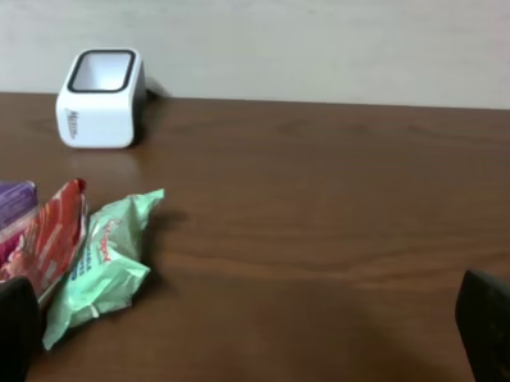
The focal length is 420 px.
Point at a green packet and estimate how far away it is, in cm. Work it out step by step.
Position in the image: (109, 272)
Endpoints: (80, 258), (138, 285)
Span in pixels = √((138 - 80)² + (285 - 258)²) = 64 px
Actual span ≈ 4.3 cm
Depth = focal length × actual span / span in pixels = 420 × 4.3 / 64 = 28.2 cm
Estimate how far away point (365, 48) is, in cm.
54.6
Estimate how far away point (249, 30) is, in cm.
55.1
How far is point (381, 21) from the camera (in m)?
0.528
